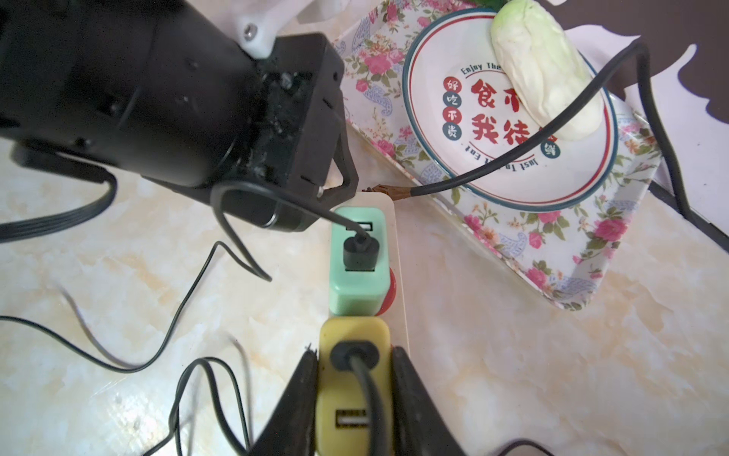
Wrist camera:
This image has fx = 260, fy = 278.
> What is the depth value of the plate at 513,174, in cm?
23.3
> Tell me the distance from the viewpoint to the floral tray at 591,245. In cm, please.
22.4
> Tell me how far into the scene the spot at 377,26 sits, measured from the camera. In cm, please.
26.8
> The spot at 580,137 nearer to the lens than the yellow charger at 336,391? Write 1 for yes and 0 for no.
0
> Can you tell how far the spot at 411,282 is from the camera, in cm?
20.6
